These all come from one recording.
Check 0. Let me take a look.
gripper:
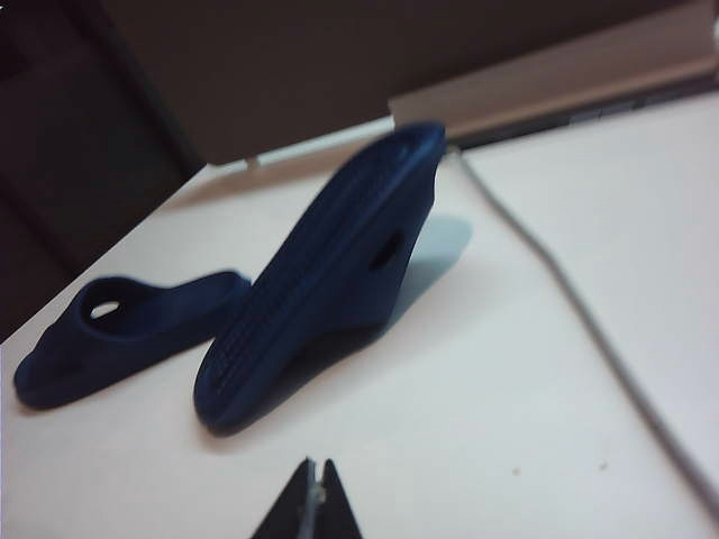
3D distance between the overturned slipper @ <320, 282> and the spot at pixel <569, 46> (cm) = 43
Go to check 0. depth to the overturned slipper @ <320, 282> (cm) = 34
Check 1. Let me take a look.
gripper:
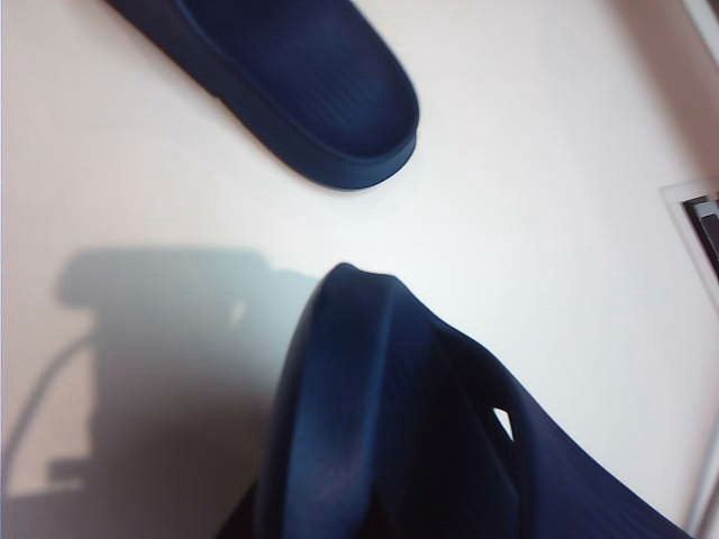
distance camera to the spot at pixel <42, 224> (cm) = 22
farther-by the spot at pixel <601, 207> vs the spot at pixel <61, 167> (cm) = 12
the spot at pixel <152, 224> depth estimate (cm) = 23
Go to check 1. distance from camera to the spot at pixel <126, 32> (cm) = 26
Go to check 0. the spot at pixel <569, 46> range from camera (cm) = 57
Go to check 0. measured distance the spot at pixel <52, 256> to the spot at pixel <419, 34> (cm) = 287
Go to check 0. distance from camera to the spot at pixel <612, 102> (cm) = 54
